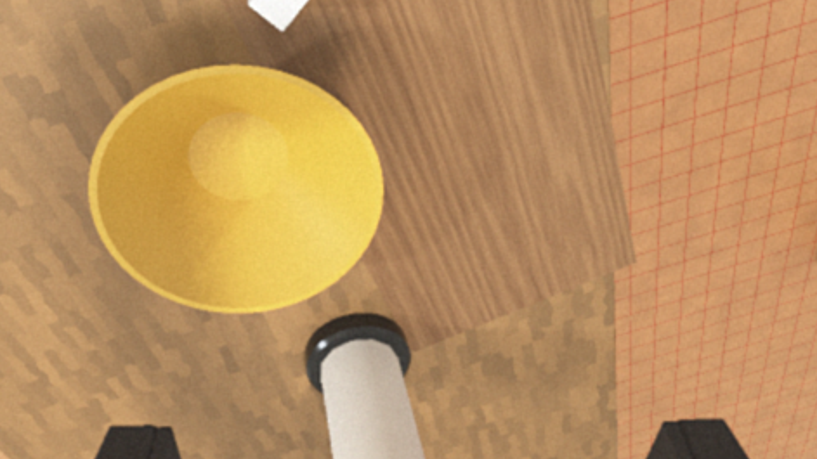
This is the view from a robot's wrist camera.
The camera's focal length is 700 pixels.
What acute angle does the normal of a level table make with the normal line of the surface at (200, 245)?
48°
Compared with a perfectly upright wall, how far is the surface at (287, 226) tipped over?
42°
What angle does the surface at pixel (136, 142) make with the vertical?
41°
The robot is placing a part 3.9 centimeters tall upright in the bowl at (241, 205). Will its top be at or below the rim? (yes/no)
Yes
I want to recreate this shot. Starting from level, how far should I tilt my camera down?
52°
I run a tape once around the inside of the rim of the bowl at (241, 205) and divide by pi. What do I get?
16.5 centimeters
